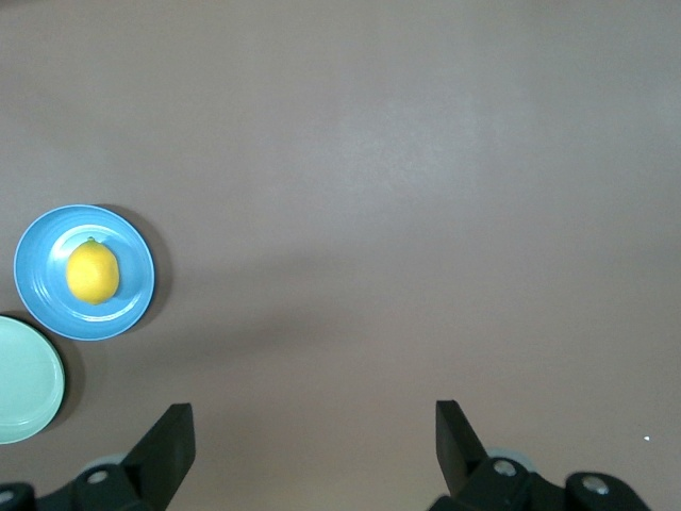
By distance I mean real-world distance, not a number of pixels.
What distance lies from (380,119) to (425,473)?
21.77 inches

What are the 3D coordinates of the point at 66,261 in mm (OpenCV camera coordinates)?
(-405, 6, 597)

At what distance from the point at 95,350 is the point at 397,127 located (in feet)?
1.849

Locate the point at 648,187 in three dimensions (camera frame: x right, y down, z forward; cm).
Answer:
(45.5, -10.3, 60.7)

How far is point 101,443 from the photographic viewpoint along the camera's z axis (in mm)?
641

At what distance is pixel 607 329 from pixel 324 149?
1.684ft

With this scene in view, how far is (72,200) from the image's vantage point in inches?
23.44

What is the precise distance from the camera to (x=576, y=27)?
57.8cm

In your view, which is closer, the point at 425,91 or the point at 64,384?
the point at 425,91

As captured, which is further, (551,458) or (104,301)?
(551,458)

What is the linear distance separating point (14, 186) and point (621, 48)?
89.6cm

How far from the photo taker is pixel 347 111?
58.7 centimetres

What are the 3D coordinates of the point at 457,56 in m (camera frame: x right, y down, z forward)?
(0.162, -0.284, 0.580)

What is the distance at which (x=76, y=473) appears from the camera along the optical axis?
2.120 ft

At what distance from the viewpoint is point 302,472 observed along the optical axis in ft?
2.142

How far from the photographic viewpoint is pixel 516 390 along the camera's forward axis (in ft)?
2.108

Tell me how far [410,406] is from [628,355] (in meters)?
0.351

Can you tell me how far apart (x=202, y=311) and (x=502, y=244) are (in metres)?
0.461

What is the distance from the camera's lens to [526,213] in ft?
1.998

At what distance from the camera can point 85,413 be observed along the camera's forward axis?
24.99 inches
